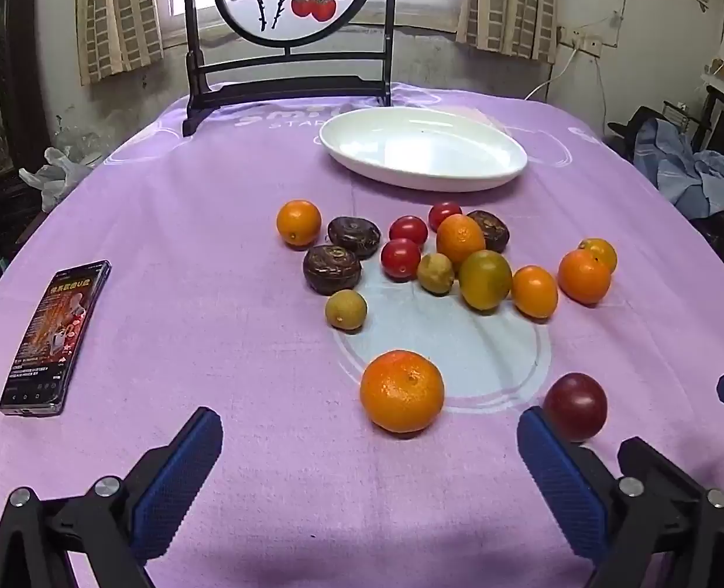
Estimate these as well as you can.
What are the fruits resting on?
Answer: They are resting on a light purple cloth with printed designs.
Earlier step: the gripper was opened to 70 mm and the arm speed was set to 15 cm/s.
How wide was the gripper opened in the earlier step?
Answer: 70 mm
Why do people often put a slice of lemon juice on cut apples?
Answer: The acid in lemon juice slows the browning of the cut apple.
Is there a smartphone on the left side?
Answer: Yes, there is.
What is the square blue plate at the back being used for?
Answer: The plate is oval and white, and it's empty.
Would you say the spot at pixel [594, 66] sits under 200 centimetres away from the camera? Answer yes or no.
Answer: Yes.
